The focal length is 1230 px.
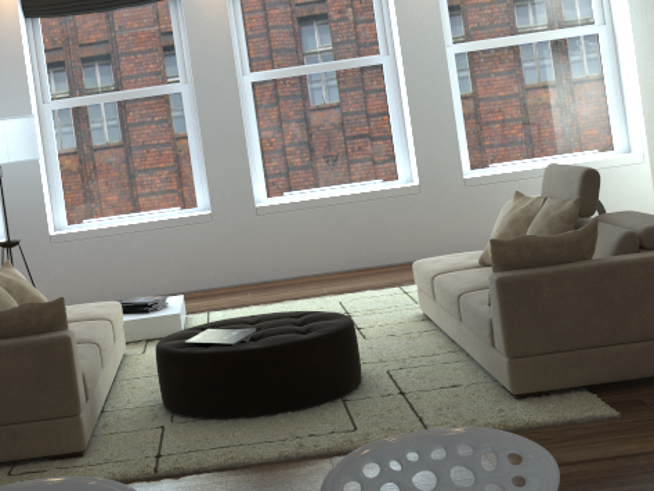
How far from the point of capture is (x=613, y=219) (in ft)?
21.2

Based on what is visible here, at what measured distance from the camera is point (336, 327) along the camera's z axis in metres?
6.29

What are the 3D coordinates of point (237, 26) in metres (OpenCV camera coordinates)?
(-0.81, -1.98, 11.02)

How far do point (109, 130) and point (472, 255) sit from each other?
425 centimetres

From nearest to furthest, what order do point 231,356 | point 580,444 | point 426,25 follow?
1. point 580,444
2. point 231,356
3. point 426,25

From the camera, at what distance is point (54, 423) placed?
5.62 meters

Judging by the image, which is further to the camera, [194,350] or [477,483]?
[194,350]

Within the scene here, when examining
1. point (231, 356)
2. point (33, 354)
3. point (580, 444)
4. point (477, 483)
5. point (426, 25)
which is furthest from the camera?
point (426, 25)

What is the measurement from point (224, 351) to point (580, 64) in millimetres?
6348

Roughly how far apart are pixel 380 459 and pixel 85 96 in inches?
358

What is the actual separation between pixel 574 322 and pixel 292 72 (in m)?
5.79

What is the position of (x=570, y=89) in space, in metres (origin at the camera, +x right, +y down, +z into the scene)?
(2.18, -1.42, 11.31)

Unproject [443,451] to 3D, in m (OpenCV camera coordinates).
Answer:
(0.46, 0.83, 5.20)

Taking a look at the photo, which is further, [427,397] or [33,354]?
[427,397]

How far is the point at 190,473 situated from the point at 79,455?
0.68 m

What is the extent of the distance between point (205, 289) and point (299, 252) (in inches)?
35.2

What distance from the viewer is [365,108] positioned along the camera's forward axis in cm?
1117

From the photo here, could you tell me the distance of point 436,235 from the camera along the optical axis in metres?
11.0

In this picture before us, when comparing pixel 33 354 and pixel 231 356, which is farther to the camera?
pixel 231 356

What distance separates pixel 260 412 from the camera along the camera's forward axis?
6.01m

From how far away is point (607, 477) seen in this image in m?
4.66

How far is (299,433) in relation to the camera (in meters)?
5.65

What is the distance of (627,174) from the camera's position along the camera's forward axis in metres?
11.1
